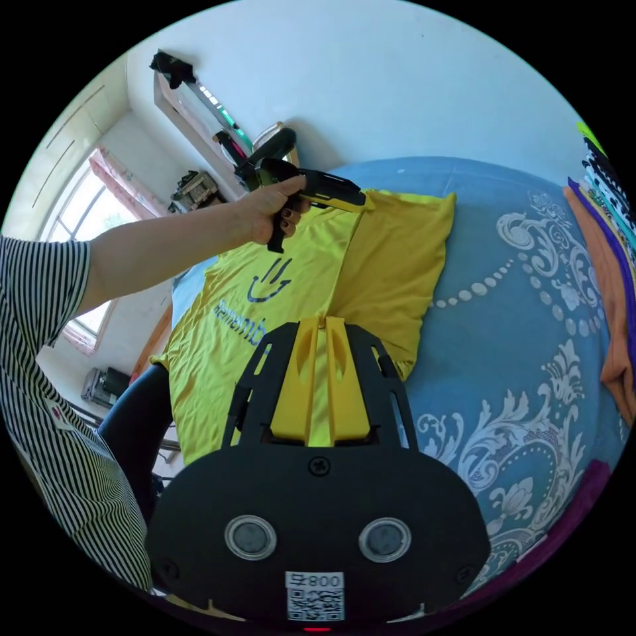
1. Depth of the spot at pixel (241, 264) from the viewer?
70.9 centimeters.
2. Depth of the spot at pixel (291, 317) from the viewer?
39.9 centimeters.
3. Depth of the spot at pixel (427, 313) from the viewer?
26.4 centimeters.
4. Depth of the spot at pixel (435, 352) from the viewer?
22.9 centimeters.
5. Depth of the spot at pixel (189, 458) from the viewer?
31.0 centimeters.
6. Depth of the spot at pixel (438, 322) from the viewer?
24.8 centimeters.
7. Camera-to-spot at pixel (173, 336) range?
69.8 centimeters.
